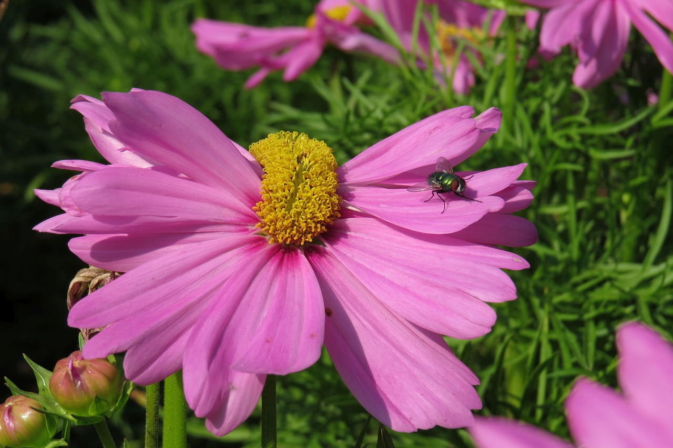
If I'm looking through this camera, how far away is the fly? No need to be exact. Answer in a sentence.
Along the camera's viewing axis, the fly is 7in out.

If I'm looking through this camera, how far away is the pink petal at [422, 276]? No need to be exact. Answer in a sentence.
Along the camera's viewing axis, the pink petal at [422, 276] is 7in out.

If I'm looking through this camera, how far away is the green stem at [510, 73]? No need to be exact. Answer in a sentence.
Along the camera's viewing axis, the green stem at [510, 73] is 10in out.

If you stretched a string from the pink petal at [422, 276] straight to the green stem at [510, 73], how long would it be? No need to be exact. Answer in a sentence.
The distance of the pink petal at [422, 276] from the green stem at [510, 73] is about 4in.

